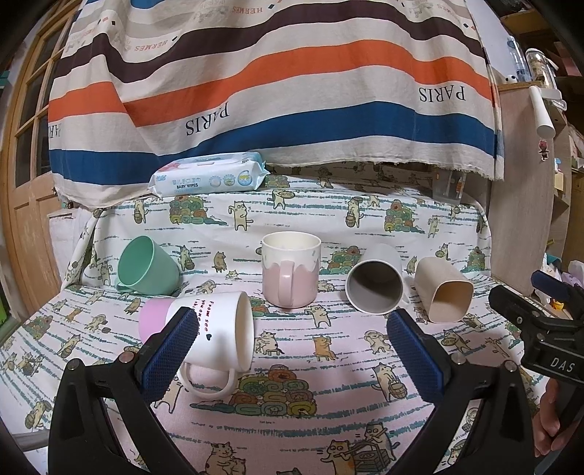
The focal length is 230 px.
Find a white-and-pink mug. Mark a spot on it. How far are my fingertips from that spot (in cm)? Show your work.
Where the fingertips would meet: at (290, 303), depth: about 13.1 cm
White-and-pink mug: at (291, 254), depth: about 27.9 cm
Forward = object depth - fingertip depth = 27.9 - 13.1 = 14.8 cm
Right of the fingertips: about 0.0 cm
Down from the fingertips: about -2.2 cm
Total distance = sqrt(forward^2 + right^2 + down^2) = sqrt(14.8^2 + 0.0^2 + (-2.2)^2) = 15.0 cm
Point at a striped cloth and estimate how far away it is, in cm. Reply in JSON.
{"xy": [155, 83], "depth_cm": 29.5}
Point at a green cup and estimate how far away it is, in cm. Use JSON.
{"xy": [155, 279], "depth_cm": 30.2}
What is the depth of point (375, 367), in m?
0.201
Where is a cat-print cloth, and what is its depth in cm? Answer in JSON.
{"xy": [327, 399], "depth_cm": 16.6}
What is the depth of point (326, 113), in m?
0.367
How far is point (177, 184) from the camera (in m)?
0.343
